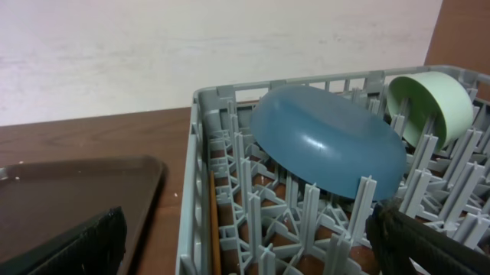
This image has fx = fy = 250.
Ignoring sideways offset, the wooden stick near (214, 221) is ahead of the fingertips along the approach axis by 14 centimetres.
The lateral move that lines the hand up with the wooden stick near (214, 221) is 3 centimetres left.
